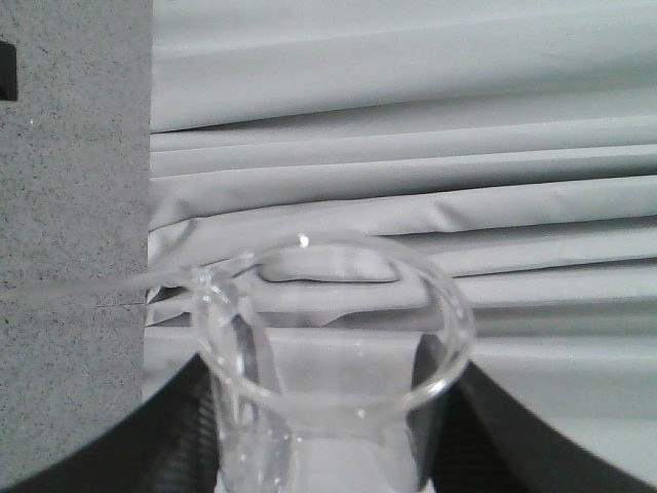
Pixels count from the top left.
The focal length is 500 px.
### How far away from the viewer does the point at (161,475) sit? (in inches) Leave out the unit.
2.7

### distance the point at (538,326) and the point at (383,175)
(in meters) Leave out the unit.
0.232

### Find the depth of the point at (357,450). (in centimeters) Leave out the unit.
8.4

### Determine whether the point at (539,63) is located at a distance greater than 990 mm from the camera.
no

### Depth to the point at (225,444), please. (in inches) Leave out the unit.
4.1

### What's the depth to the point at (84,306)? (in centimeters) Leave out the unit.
47.9

